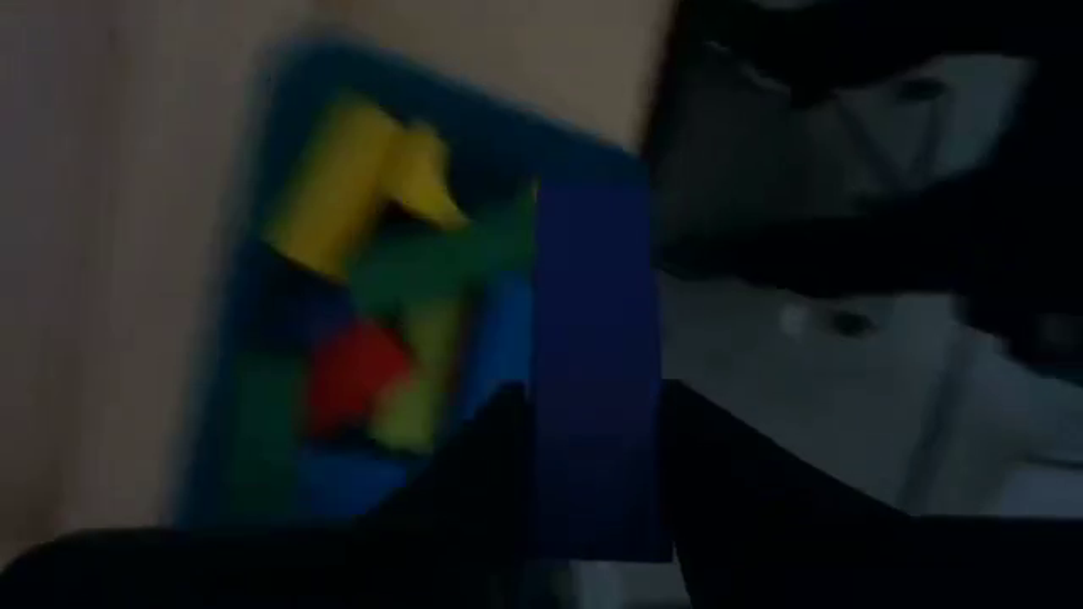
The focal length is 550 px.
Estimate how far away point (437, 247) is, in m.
0.19
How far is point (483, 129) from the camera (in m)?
0.19
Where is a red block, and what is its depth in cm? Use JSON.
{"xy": [362, 362], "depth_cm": 19.6}
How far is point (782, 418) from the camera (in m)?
1.18
